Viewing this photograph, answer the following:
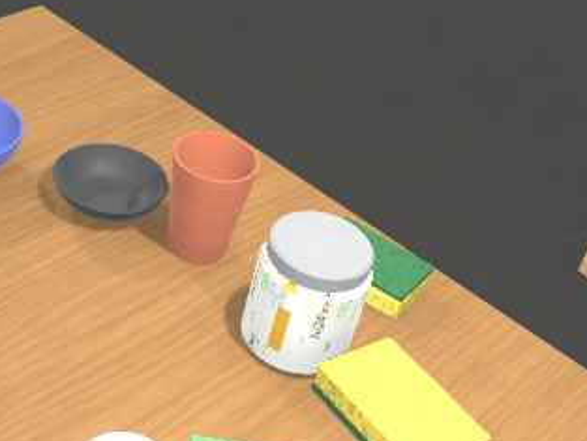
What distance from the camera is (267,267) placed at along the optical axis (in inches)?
34.33

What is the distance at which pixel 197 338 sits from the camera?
91.3 centimetres

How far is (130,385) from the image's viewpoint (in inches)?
33.83

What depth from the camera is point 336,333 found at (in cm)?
88.4

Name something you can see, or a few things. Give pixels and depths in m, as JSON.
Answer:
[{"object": "cup", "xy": [207, 199], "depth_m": 0.930}]

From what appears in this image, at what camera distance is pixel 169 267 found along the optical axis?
96.9 centimetres

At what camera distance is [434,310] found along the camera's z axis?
1.00 m

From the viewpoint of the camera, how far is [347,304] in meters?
0.87
